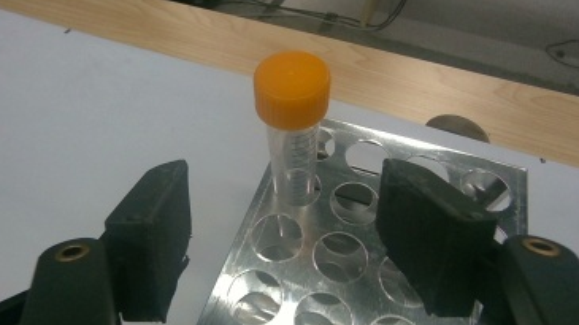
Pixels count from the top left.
> To pick up the orange cap, how wide is it across?
2.0 cm
> What distance is the orange cap from the camera at?
9.2 cm
